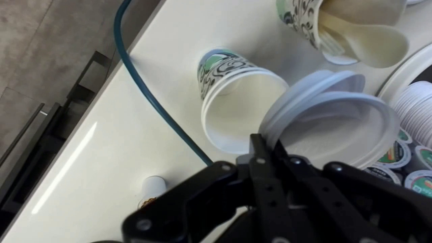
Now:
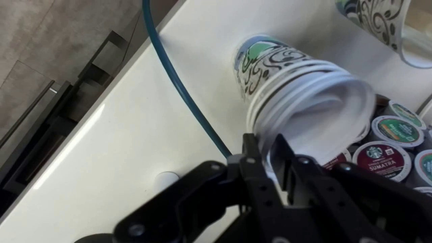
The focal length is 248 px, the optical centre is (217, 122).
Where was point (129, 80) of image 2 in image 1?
[108, 97]
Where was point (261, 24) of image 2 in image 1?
[218, 39]
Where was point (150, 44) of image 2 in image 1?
[122, 65]
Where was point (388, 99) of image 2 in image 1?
hidden
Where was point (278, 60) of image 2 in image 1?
[223, 69]
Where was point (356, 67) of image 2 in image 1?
[309, 67]
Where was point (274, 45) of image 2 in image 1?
[224, 56]
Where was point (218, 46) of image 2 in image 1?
[183, 61]
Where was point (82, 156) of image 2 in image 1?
[72, 169]
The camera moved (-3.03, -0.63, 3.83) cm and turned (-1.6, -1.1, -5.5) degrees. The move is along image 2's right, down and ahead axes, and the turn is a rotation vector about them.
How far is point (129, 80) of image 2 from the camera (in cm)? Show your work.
In image 1: (108, 97)
Lens distortion: small
Without the rotation = (108, 97) rotated by (1.6, 1.1, 5.5) degrees = (116, 80)
Parallax in x = 116 - 129 = -13 px
Pixels from centre = 116 - 217 = -101 px
Depth = (focal length × move right - pixels from centre × move ahead) / parallax = (248 × (-3.03) - (-101) × 3.83) / (-13) = (-751.44 - (-386.83)) / (-13) = -364.61 / (-13) = 28.0 cm
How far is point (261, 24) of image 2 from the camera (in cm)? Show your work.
In image 1: (218, 39)
Lens distortion: small
Without the rotation = (218, 39) rotated by (1.6, 1.1, 5.5) degrees = (231, 32)
Parallax in x = 231 - 261 = -30 px
Pixels from centre = 231 - 217 = 14 px
Depth = (focal length × move right - pixels from centre × move ahead) / parallax = (248 × (-3.03) - 14 × 3.83) / (-30) = (-751.44 - 53.62) / (-30) = -805.06 / (-30) = 26.8 cm
